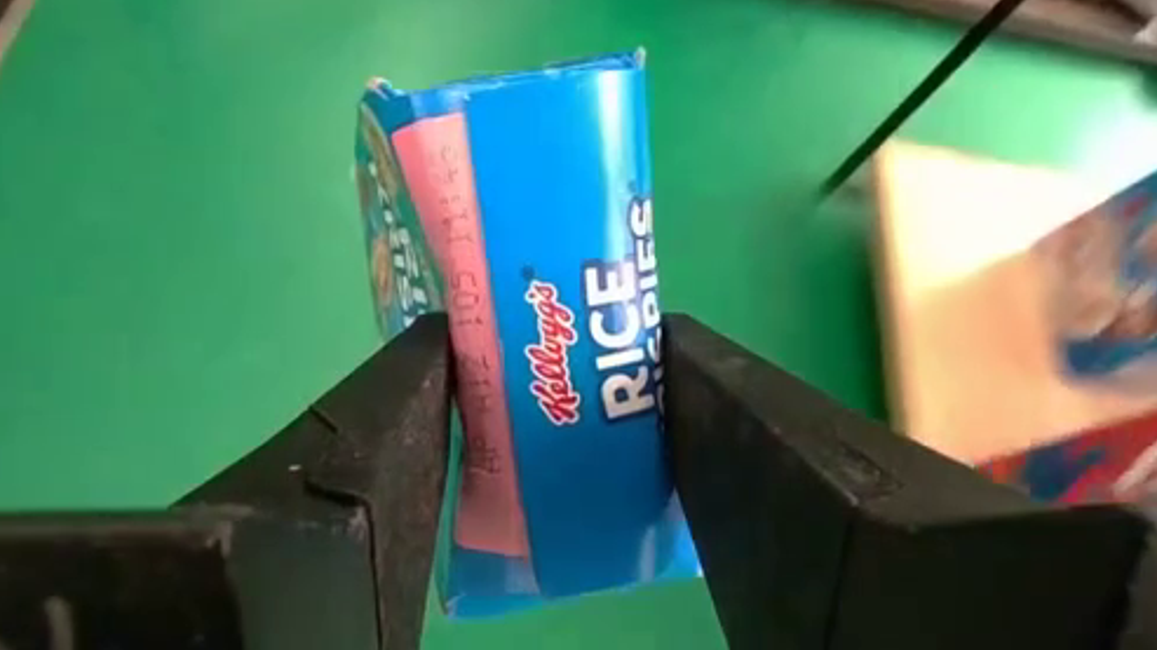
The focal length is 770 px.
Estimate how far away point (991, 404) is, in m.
0.328
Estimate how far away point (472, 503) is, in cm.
9.7
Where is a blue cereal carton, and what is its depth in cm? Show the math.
Position in the image: (501, 156)
Opposite edges: (495, 76), (557, 598)
Size in the image = sqrt((557 - 495)**2 + (598 - 76)**2) = 526 px
Actual size ~ 6.6 cm
Depth = focal length * actual size / size in the image = 770 * 6.6 / 526 = 9.7 cm
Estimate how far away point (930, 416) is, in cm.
32.2
